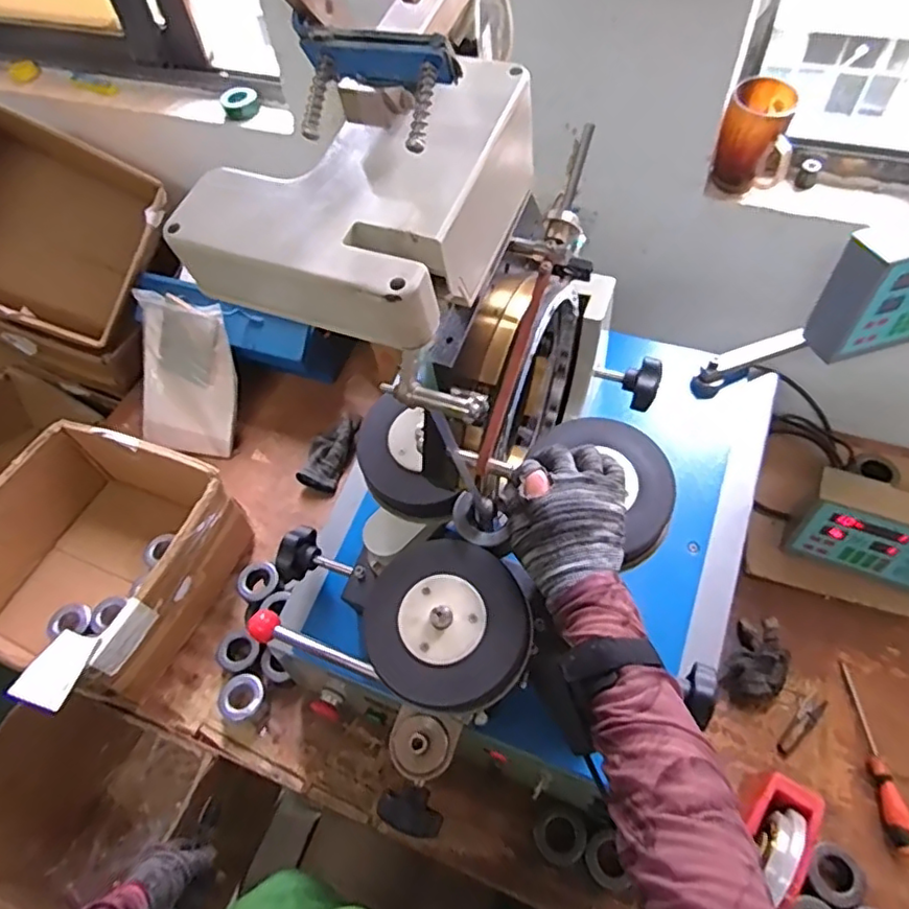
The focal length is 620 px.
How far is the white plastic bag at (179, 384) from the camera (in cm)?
111.3
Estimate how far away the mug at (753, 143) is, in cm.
80.6
